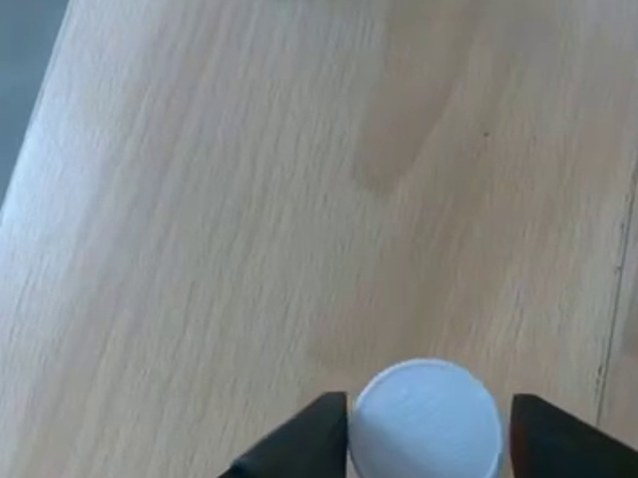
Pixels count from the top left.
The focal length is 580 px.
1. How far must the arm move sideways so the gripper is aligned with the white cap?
0.4 centimeters left.
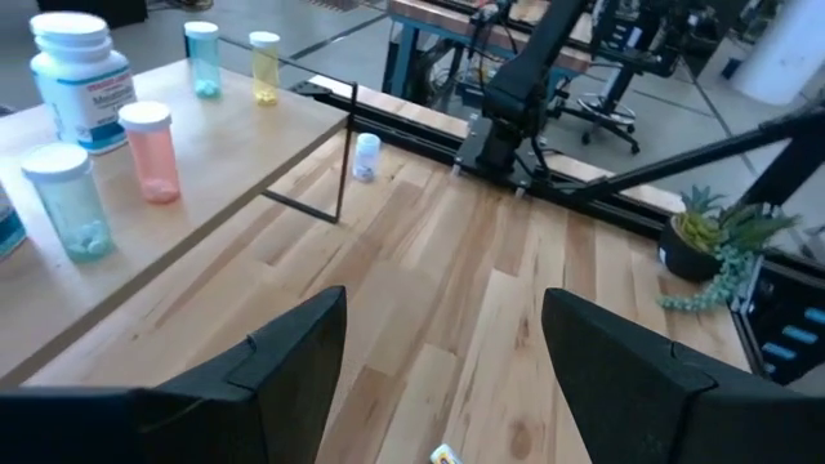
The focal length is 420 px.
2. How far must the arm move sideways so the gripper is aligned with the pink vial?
17.2 centimeters left.
